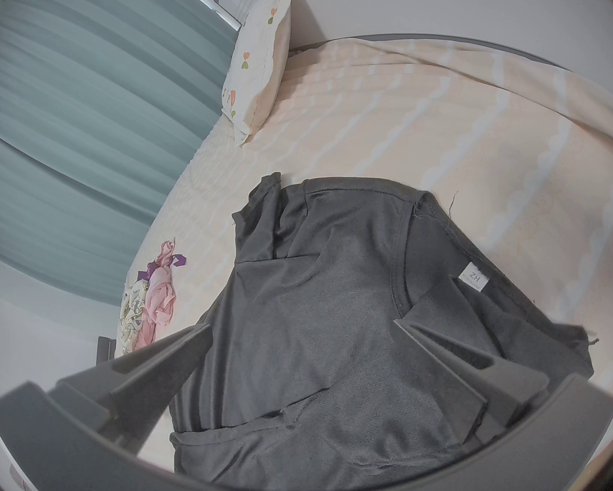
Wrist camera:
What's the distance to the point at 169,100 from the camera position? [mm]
From the lens, the point at 169,100 is about 893 millimetres away.
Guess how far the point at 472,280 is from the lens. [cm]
The z-distance from the camera to the point at 472,280 is 11.8 centimetres.
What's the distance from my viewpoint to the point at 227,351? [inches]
The camera is separated from the point at 227,351 by 9.7 inches.
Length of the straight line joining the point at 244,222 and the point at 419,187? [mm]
distance from the point at 244,222 to the point at 419,187 is roughly 222 millimetres
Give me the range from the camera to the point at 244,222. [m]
The point at 244,222 lies at roughly 0.268 metres from the camera.
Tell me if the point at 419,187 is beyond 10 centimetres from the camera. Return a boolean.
True
